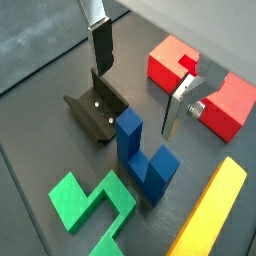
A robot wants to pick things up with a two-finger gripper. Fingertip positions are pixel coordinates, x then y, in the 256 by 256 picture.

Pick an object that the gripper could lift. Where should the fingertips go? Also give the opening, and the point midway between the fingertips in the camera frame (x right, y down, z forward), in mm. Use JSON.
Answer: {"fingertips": [[144, 127], [173, 190]], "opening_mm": 88, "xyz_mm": [51, 34, 245]}

